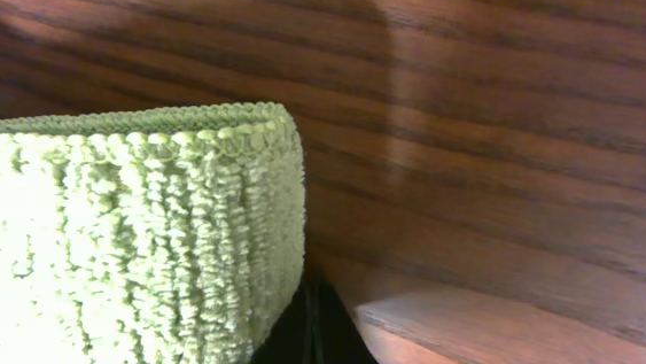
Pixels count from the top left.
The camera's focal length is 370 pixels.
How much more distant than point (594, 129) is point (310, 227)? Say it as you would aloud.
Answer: two centimetres
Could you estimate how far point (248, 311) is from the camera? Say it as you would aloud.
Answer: eight centimetres
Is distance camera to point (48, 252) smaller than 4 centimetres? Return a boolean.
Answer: false
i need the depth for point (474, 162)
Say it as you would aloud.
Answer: eight centimetres
